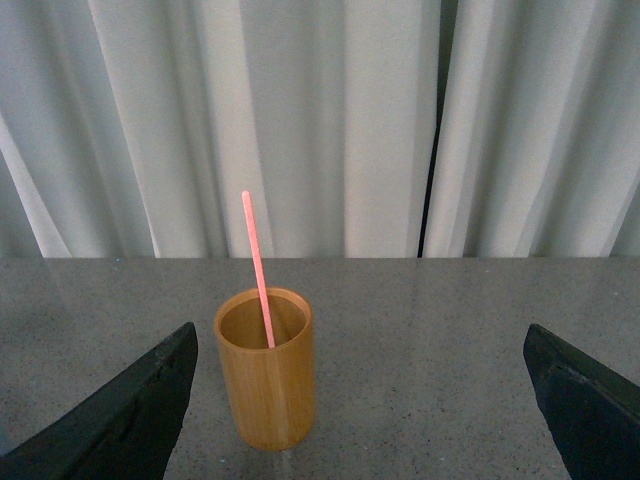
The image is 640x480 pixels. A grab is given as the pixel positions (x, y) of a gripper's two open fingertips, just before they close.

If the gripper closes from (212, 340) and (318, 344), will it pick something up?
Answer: Yes

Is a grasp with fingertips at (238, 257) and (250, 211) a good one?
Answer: Yes

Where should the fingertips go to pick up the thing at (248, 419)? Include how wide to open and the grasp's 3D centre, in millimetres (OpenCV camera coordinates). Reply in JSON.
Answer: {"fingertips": [[212, 348], [317, 327]], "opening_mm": 90, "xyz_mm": [-46, 80, 341]}

